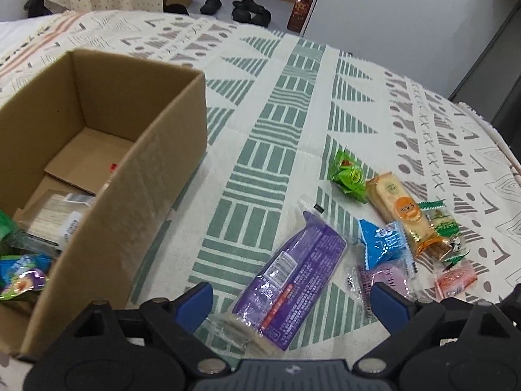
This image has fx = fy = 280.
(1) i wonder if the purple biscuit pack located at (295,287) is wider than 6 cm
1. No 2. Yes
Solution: 1
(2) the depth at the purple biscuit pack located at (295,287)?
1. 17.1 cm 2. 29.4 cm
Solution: 1
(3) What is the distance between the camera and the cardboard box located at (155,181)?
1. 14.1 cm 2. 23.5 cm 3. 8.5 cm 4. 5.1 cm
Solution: 1
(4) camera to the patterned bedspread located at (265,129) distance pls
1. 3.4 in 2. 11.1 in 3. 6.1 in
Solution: 2
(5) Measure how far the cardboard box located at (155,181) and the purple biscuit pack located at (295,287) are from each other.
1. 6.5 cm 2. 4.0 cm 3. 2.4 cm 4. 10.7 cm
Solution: 4
